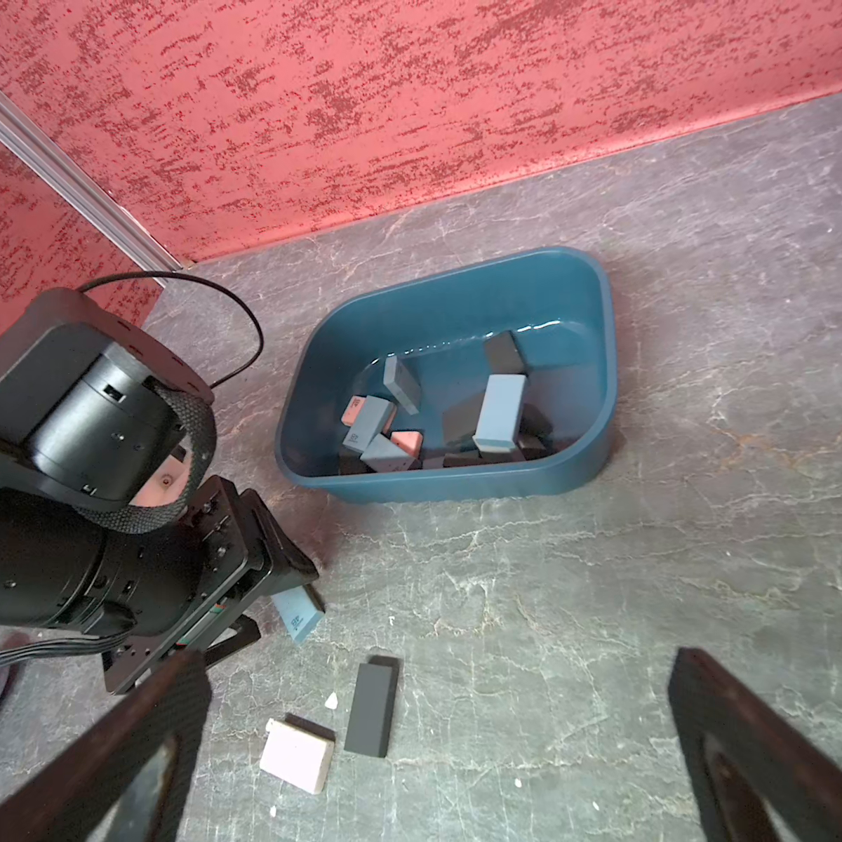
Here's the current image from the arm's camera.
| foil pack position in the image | Not visible. |
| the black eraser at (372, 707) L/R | Left. |
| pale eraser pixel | (297, 753) |
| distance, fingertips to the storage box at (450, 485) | 20.0cm. |
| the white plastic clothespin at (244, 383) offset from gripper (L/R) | White plastic clothespin not found. |
